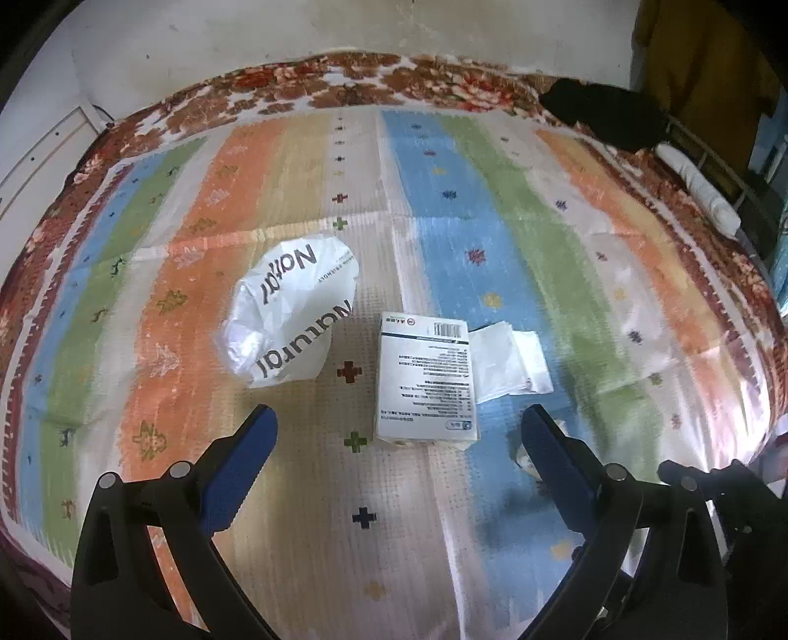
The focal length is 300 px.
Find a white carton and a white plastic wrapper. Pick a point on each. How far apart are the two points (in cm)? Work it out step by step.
White carton: pixel (425, 376), depth ≈ 21.2 cm
White plastic wrapper: pixel (275, 334), depth ≈ 18.5 cm
Gap in the image plane ≈ 10.3 cm
Depth gap = 21.2 - 18.5 = 2.7 cm
Total distance = sqrt(gap in the image plane^2 + depth gap^2) = sqrt(10.3^2 + 2.7^2) = 10.6 cm
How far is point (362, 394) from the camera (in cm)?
23.3
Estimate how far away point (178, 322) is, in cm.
25.1
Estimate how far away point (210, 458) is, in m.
0.072
